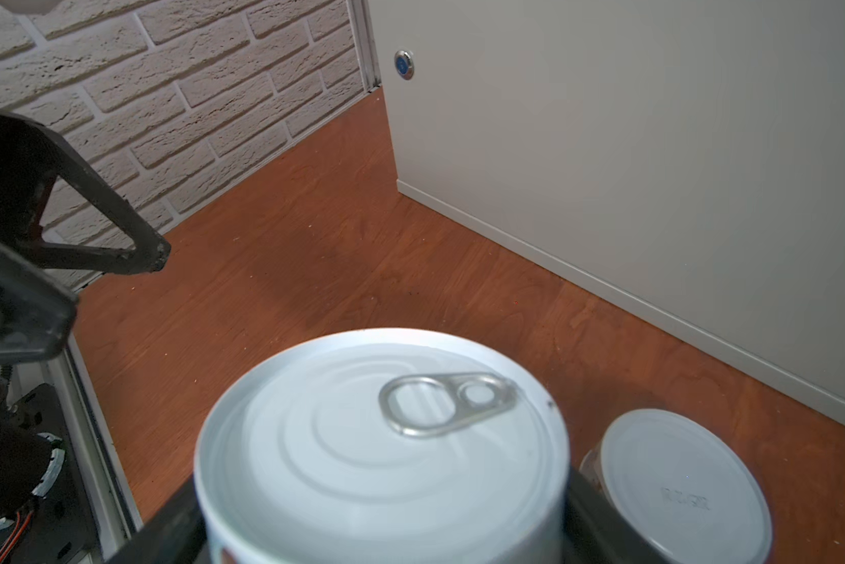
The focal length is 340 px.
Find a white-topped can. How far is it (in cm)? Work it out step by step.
Pixel: (344, 450)
Edge pixels: (197, 446), (568, 446)
Apparent size = 568 - 197 = 371 px
Physical size ~ 7.3 cm
Distance = focal length * physical size / apparent size = 340 * 7.3 / 371 = 6.7 cm
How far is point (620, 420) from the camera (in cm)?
21.3
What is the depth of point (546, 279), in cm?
36.2
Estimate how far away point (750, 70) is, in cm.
17.8
